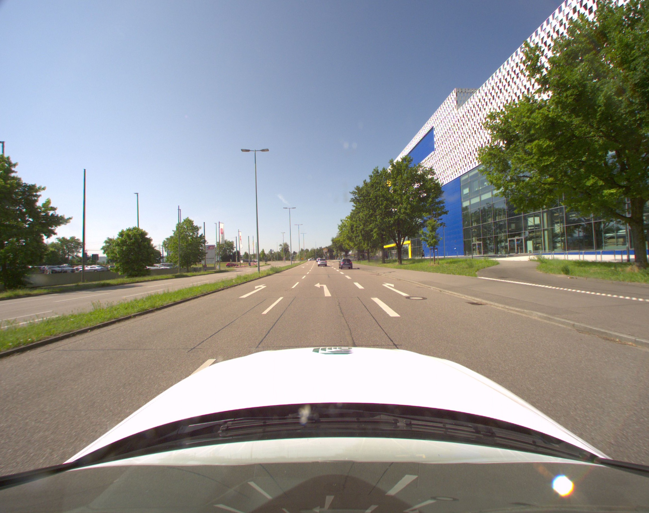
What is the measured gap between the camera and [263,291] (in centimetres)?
1130

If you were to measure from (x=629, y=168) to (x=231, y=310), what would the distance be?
1701 cm

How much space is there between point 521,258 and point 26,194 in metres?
46.7

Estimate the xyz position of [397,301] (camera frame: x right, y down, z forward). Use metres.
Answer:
(2.29, 1.55, 8.11)

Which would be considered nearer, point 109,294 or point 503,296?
point 503,296

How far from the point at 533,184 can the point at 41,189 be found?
3847cm

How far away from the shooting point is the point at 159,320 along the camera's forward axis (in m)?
6.13

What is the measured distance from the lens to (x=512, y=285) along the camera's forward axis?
10265 mm

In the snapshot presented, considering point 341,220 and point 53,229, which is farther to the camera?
point 341,220

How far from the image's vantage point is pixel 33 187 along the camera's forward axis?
19.5 meters

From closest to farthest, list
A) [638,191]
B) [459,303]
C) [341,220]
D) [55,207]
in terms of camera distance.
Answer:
[459,303]
[638,191]
[55,207]
[341,220]

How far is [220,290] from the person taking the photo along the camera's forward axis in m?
12.1

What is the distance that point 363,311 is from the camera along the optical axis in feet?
22.1

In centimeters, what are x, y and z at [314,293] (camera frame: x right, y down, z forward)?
(-62, 163, 1042)

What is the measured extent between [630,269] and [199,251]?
1973 inches

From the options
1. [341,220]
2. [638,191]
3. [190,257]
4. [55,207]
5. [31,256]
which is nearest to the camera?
[638,191]

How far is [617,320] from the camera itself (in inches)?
198

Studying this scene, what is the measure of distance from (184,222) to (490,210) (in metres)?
64.9

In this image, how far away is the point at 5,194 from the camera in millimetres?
18154

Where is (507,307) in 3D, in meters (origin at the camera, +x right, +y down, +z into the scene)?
(5.17, 1.50, 7.04)

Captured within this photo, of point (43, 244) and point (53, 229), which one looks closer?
point (43, 244)

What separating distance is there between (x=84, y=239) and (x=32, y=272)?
5632 mm

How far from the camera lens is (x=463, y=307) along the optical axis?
714 cm
